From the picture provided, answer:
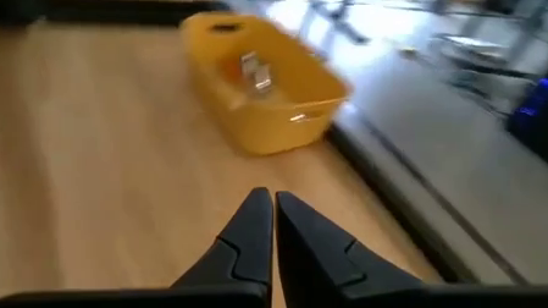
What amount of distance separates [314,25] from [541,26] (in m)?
1.712

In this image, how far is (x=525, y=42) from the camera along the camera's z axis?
10.599 feet

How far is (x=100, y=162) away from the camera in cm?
37.4

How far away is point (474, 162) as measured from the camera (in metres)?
2.231

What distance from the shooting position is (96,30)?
1.798ft

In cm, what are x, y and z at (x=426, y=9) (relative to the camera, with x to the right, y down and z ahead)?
(155.4, -148.7, 411.5)

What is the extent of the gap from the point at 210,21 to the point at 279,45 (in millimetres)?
103

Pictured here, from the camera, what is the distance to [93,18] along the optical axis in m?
0.558

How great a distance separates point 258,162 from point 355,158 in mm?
120

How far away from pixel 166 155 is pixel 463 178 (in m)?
1.992

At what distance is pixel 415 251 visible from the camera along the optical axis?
1.360 ft

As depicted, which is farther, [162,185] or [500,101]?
[500,101]

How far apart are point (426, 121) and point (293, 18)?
4.260 ft

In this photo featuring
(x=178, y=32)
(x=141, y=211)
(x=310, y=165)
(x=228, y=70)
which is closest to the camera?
(x=141, y=211)

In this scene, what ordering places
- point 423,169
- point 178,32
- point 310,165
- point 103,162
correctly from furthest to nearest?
point 423,169 > point 178,32 > point 310,165 > point 103,162

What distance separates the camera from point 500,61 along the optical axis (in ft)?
10.590

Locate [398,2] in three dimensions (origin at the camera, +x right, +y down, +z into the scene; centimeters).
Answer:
(124.9, -152.7, 403.5)

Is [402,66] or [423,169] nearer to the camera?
[423,169]

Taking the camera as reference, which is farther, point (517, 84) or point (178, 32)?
point (517, 84)

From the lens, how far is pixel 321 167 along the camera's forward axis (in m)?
0.469

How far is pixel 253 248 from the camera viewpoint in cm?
7.0

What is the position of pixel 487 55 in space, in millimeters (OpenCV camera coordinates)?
(1703, -791, 3264)

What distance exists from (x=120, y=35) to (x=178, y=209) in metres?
0.327
